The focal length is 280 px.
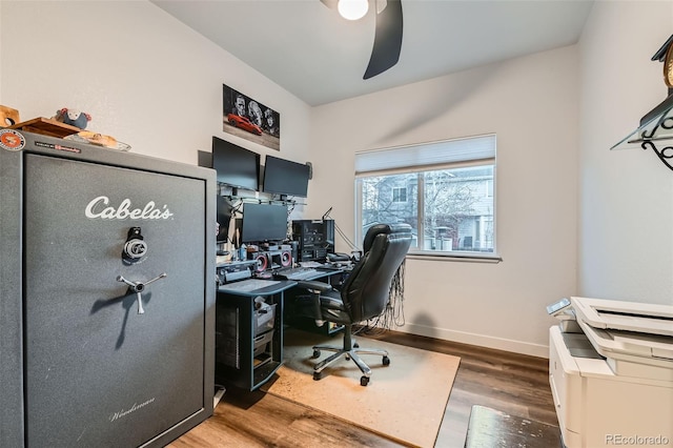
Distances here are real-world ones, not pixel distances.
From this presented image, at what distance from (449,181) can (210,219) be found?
2.31 metres

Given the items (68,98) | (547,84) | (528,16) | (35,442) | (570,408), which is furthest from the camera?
(547,84)

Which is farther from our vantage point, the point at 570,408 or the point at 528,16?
the point at 528,16

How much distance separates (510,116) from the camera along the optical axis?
8.36 feet

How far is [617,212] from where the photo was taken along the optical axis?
1541 mm

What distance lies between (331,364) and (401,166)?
209cm

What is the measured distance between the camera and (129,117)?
5.99ft

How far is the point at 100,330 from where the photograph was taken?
1.20 meters

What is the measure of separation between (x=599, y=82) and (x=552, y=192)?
2.91 feet

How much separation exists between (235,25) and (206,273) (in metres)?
1.90

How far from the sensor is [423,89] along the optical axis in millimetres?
2924

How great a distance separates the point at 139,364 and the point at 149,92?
1738mm

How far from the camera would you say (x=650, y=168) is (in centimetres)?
123

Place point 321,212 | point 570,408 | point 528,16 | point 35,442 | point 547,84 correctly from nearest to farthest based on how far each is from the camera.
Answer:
1. point 570,408
2. point 35,442
3. point 528,16
4. point 547,84
5. point 321,212

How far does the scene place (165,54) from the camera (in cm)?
202

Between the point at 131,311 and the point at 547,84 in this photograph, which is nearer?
the point at 131,311

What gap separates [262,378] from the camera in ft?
5.90

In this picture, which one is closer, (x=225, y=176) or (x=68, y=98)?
(x=68, y=98)

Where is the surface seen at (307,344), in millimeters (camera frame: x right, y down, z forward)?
(-281, 1170, 2707)

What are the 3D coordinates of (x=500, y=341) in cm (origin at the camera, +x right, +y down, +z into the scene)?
(151, 108, 258)

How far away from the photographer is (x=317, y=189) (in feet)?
11.7

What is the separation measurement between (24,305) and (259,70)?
2.57m

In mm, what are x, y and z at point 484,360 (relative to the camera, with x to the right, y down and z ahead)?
(1263, 1164, 2381)
